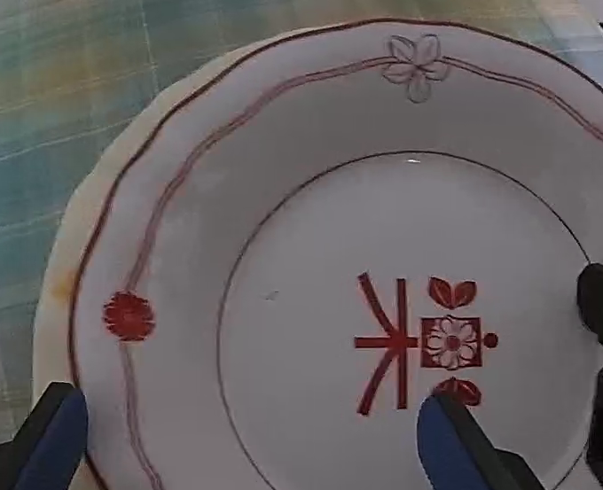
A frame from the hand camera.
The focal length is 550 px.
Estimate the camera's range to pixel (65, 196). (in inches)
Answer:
roughly 7.2 inches
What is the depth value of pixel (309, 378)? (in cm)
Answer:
roughly 14.0 centimetres
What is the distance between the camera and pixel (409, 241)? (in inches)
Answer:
roughly 6.0 inches
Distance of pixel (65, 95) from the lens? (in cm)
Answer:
roughly 19.9 centimetres
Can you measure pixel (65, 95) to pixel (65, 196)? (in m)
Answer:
roughly 0.046 metres
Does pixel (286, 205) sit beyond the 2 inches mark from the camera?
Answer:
yes
